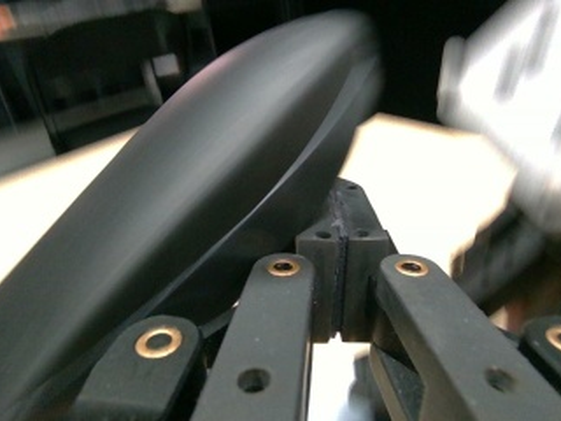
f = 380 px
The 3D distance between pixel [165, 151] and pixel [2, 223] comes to 38 cm.
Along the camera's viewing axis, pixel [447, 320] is 6 cm out.
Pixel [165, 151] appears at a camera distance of 8 cm.
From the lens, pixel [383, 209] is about 31 cm away.
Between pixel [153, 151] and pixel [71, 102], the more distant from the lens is pixel [71, 102].
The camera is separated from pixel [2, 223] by 38 cm.
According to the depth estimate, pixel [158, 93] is 169 cm from the camera.
